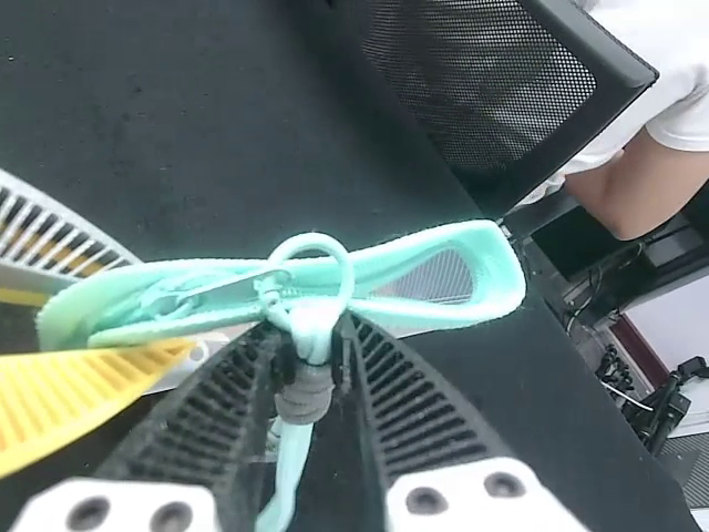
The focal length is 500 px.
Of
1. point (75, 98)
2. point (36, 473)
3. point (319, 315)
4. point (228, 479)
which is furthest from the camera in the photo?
point (75, 98)

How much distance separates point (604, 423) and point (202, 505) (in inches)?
15.89

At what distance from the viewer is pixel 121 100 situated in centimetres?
35.1

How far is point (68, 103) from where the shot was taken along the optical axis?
33.2cm

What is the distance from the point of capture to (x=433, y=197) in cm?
43.8

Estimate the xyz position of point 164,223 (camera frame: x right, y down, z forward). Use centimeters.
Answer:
(-12.8, -2.8, 32.1)

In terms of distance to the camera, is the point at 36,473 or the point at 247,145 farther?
the point at 247,145

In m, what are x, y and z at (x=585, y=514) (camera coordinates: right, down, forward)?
(0.157, 0.176, 0.356)

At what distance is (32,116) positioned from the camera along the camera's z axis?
317 mm

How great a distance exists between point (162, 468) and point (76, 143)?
304 mm

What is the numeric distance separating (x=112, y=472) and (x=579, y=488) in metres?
0.37

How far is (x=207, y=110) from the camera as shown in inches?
14.93

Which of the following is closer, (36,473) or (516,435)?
(36,473)

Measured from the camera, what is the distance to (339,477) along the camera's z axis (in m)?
0.29

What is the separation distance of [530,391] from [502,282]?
25.7 centimetres

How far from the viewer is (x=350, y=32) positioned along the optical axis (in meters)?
0.51

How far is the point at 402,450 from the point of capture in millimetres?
88
